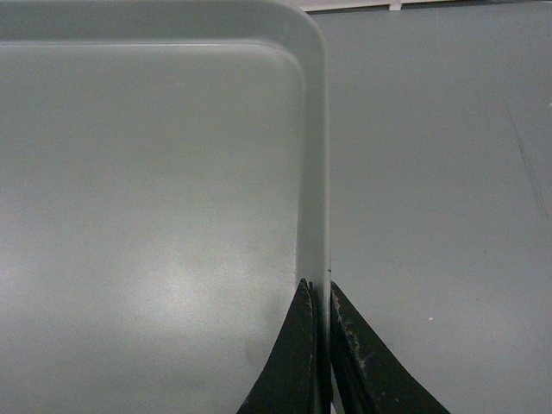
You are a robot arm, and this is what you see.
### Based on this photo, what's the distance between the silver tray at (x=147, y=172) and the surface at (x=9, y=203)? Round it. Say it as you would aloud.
five centimetres

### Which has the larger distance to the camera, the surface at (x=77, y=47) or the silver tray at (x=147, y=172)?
the surface at (x=77, y=47)

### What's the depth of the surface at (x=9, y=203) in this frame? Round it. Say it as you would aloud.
twelve centimetres

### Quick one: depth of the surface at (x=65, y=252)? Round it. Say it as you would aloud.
eleven centimetres

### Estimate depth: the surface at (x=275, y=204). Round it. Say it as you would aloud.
twelve centimetres

